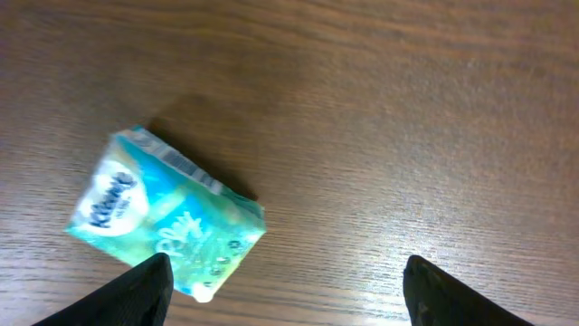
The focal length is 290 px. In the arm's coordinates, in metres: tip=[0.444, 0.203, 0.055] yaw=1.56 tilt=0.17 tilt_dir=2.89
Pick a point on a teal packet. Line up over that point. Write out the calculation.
Teal packet: at (156, 207)
Going straight down, the gripper lands at: (282, 196)
Error right in the picture ≈ -0.051 m
Error up in the picture ≈ 0.009 m (measured parallel to the ground, though from here the point appears below the landing spot)
Picture right, in the arm's axes = (cos(yaw), sin(yaw)) = (cos(1.56), sin(1.56)) = (0.011, 1.000)
Picture up, in the arm's axes = (-sin(yaw), cos(yaw)) = (-1.000, 0.011)
Move = error right × picture right + error up × picture up = -0.051 × (0.011, 1.000) + 0.009 × (-1.000, 0.011) = (-0.010, -0.051) m
Goal = tip + move = (0.444, 0.203) + (-0.010, -0.051) = (0.434, 0.152) m
Distance to move = √((-0.010)² + (-0.051)²) = 0.052 m
Lined up before the move (within 0.02 m)? 0.052 ≥ 0.02, so no
